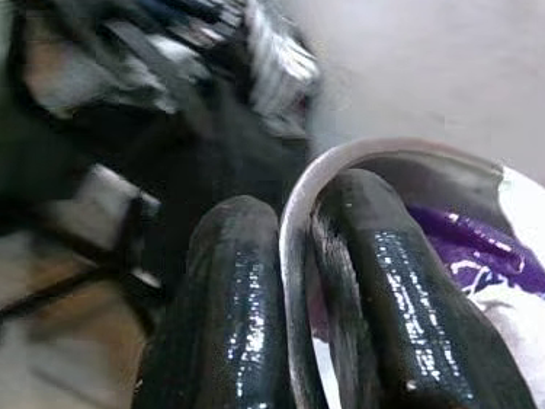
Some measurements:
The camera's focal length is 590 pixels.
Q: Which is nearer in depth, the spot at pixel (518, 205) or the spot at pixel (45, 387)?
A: The spot at pixel (518, 205)
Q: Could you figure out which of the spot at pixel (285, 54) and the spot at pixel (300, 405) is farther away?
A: The spot at pixel (285, 54)
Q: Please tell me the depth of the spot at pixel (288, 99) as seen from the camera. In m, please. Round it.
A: 1.00 metres
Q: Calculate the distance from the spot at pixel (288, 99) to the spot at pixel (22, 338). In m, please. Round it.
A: 0.62 metres
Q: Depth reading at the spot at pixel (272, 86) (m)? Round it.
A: 0.97 metres
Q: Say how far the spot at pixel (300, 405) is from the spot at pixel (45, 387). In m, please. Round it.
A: 1.01 metres
